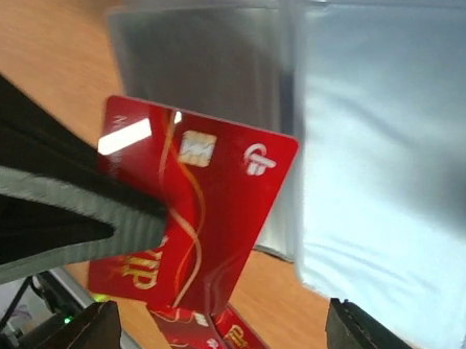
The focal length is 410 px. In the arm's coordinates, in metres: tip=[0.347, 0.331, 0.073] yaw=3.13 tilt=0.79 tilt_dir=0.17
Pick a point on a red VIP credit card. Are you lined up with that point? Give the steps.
Red VIP credit card: at (217, 172)
Spot straight below the gripper: (333, 230)
Error right in the image ~ -0.027 m
Error up in the image ~ 0.018 m
Image right, in the arm's axes = (cos(yaw), sin(yaw)) = (cos(3.13), sin(3.13)) = (-1.000, 0.012)
Image up, in the arm's axes = (-sin(yaw), cos(yaw)) = (-0.012, -1.000)
Move = error right * image right + error up * image up = -0.027 * (-1.000, 0.012) + 0.018 * (-0.012, -1.000) = (0.027, -0.018) m
Goal = tip + move = (0.347, 0.331) + (0.027, -0.018) = (0.374, 0.313) m
Distance to move = sqrt(0.027**2 + (-0.018)**2) = 0.032 m
Lined up (within 0.02 m)? 0.032 >= 0.02, so no
